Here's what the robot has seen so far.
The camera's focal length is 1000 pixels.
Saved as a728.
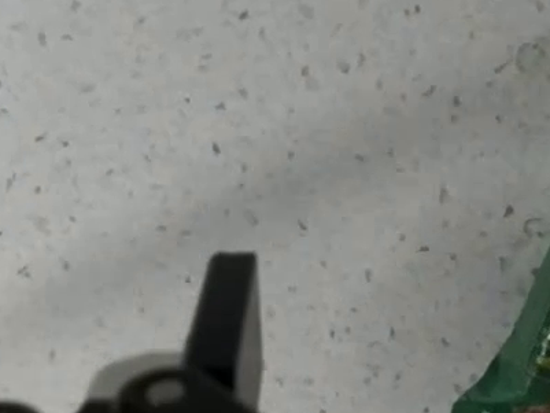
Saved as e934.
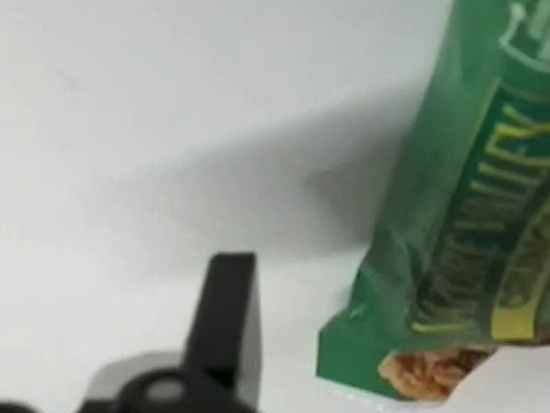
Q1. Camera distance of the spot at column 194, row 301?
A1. Roughly 0.193 metres.

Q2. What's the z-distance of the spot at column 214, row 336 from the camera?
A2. Somewhere near 0.131 metres.

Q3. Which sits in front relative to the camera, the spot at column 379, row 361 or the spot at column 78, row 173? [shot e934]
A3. The spot at column 78, row 173, by the look of it.

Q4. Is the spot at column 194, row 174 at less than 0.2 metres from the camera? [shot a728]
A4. No.

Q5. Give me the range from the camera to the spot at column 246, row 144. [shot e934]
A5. Somewhere near 0.157 metres.

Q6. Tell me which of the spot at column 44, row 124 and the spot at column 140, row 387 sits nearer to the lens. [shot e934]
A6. The spot at column 140, row 387 is nearer the lens.

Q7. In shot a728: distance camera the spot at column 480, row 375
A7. About 0.257 metres.

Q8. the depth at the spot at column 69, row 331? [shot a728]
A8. The spot at column 69, row 331 sits about 0.278 metres away.

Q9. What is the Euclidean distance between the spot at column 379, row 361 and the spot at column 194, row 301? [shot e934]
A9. They're about 0.037 metres apart.

